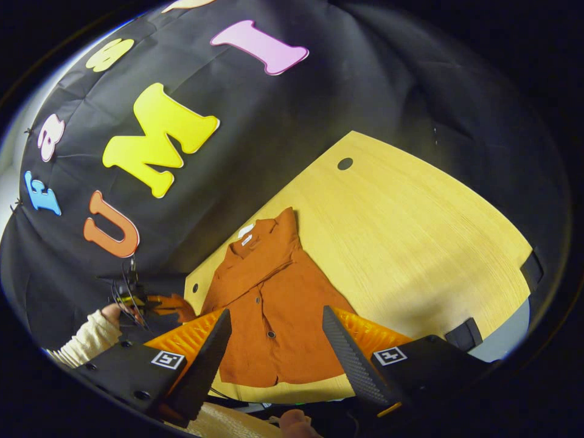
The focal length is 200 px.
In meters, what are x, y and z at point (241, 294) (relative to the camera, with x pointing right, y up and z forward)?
(-0.151, -0.265, 0.544)

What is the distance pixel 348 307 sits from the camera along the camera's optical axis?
1.136ft

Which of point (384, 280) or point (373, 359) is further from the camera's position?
point (384, 280)

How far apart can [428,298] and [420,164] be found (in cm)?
35.4

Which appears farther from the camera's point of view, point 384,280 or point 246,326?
point 246,326

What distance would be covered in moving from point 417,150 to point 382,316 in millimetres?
773

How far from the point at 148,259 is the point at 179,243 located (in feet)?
0.653

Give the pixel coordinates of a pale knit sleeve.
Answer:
[84, 340]

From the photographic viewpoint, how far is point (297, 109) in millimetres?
545

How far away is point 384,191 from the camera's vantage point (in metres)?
0.447

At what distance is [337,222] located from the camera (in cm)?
50.3

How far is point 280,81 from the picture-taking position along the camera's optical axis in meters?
0.449

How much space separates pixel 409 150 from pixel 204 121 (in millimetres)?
809

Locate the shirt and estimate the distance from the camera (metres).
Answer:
(275, 304), 0.461 metres

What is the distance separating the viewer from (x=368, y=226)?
430 millimetres

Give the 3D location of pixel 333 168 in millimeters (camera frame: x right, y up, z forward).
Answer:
(144, 196, 634)

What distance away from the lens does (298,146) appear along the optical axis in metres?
0.659

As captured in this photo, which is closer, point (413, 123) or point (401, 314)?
point (401, 314)

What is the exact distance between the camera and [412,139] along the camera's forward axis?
64.1cm
